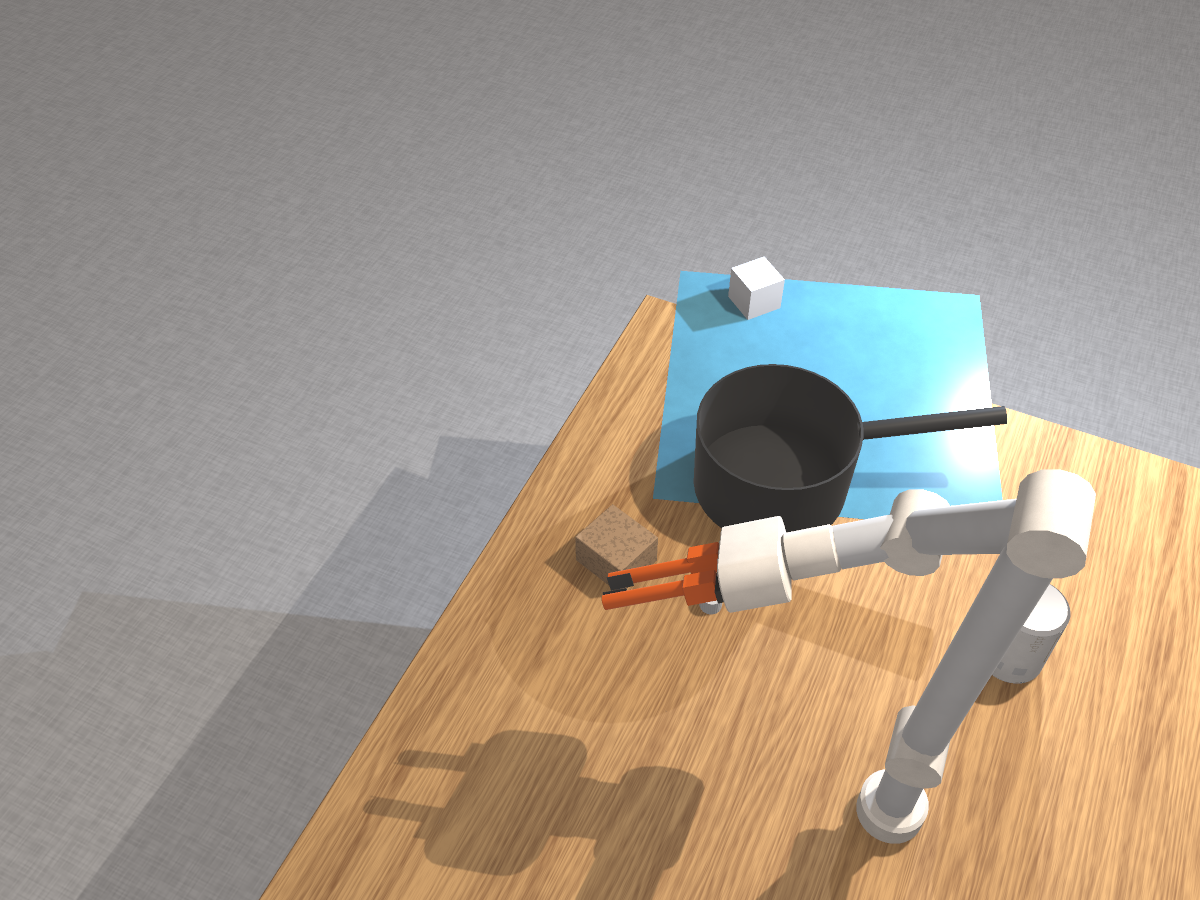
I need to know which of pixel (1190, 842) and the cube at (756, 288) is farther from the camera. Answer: cube at (756, 288)
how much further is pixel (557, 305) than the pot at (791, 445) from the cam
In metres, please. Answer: 1.28
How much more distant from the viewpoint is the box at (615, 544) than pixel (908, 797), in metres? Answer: 0.23
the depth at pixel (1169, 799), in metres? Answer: 1.25
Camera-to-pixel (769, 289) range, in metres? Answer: 1.68
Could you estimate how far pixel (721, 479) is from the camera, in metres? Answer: 1.41
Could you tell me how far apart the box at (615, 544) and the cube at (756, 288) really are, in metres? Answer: 0.48
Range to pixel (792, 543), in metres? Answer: 1.07
